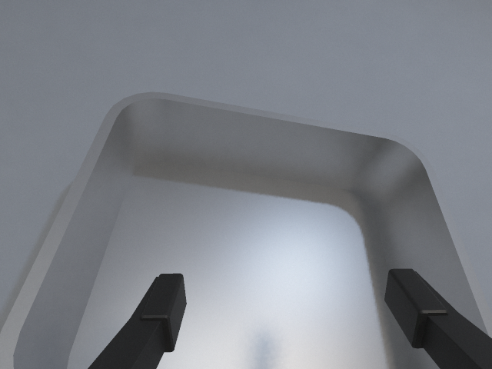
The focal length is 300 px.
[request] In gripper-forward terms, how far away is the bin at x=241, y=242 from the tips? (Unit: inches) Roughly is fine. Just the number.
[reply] 3
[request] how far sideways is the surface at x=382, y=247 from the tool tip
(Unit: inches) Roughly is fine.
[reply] right 3
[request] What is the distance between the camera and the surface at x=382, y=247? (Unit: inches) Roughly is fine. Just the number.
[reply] 8
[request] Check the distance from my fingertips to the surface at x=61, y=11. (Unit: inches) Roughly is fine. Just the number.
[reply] 14
